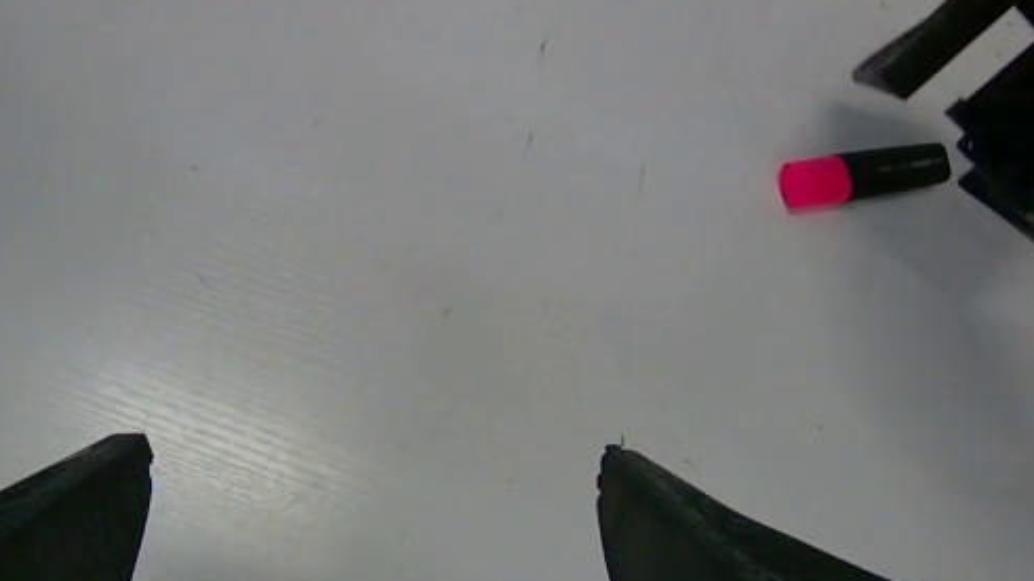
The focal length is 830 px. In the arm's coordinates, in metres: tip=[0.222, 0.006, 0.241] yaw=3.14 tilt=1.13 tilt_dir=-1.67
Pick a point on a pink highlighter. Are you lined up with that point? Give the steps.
Pink highlighter: pixel (864, 175)
Where the gripper would land if it went straight down: (291, 523)
Error right in the image ≈ 0.298 m
Error up in the image ≈ 0.186 m
Image right, in the arm's axes = (cos(yaw), sin(yaw)) = (cos(3.14), sin(3.14)) = (-1.000, 0.002)
Image up, in the arm's axes = (-sin(yaw), cos(yaw)) = (-0.002, -1.000)
Move = error right × image right + error up × image up = 0.298 × (-1.000, 0.002) + 0.186 × (-0.002, -1.000) = (-0.298, -0.185) m
Target = tip + move = (0.222, 0.006) + (-0.298, -0.185) = (-0.076, -0.179) m
Length of the move = √((-0.298)² + (-0.185)²) = 0.351 m
Lined up (within 0.02 m)? 0.351 ≥ 0.02, so no
